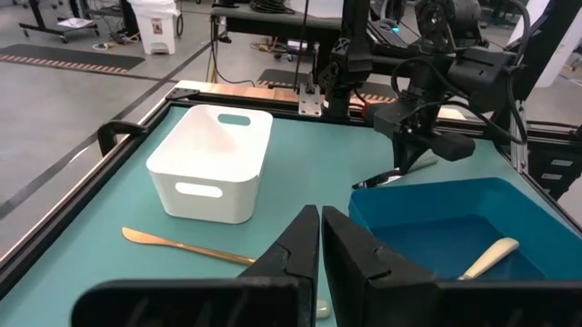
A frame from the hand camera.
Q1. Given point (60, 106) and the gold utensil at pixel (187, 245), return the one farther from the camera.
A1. Point (60, 106)

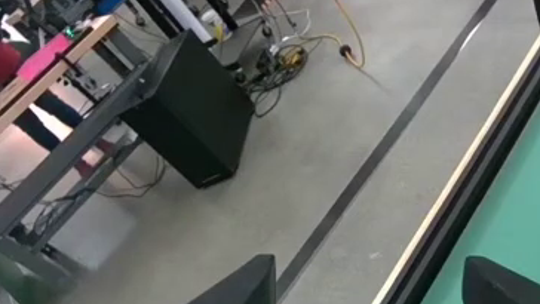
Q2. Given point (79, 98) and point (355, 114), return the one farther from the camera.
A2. Point (79, 98)

